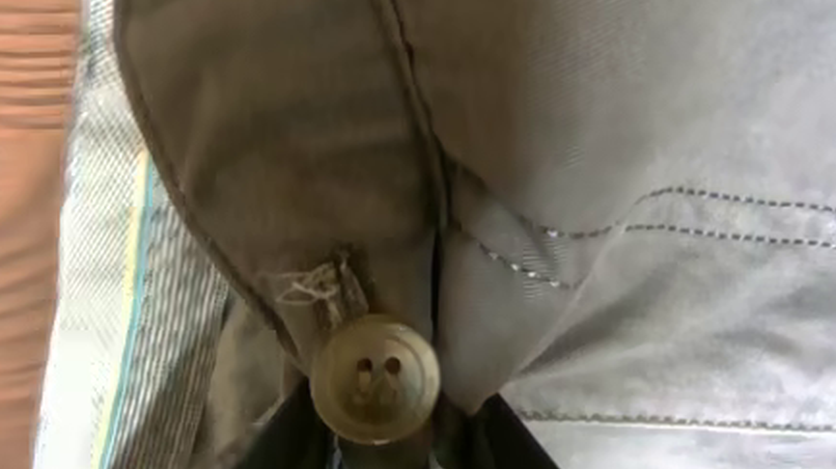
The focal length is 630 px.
Would the tool's pointing direction hit within 3 centimetres of the grey cloth at pixel (616, 58)?
A. No B. Yes
-> A.
Forward distance along the gripper's pointing direction, fingertips to the grey cloth at pixel (616, 58)?
A. 6.6 centimetres B. 16.1 centimetres C. 25.2 centimetres D. 10.4 centimetres
-> A.
